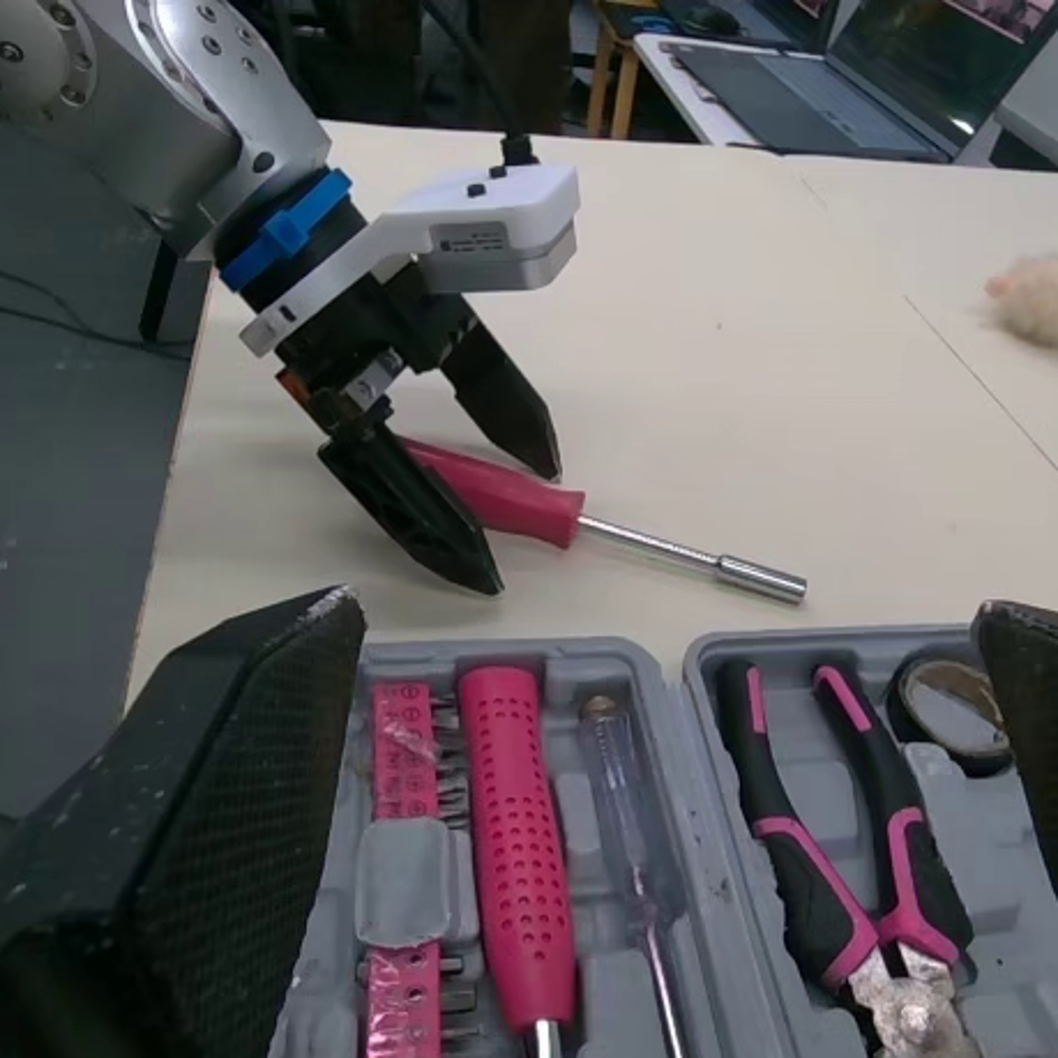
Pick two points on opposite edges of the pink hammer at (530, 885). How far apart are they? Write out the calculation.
Actual span ≈ 2.2 cm
Opposite edges: (477, 892), (566, 881)
Apparent span = √((566 - 477)² + (892 - 881)²) = 90 px
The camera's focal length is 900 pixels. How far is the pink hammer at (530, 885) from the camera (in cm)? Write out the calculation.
Distance from the camera = focal length × actual span / apparent span = 900 × 2.2 / 90 = 22.0 cm
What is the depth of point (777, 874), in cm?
23.2
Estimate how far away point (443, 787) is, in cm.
24.0
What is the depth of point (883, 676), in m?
0.292
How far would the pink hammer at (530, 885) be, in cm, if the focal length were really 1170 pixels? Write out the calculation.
Distance from the camera = focal length × actual span / apparent span = 1170 × 2.2 / 90 = 28.6 cm
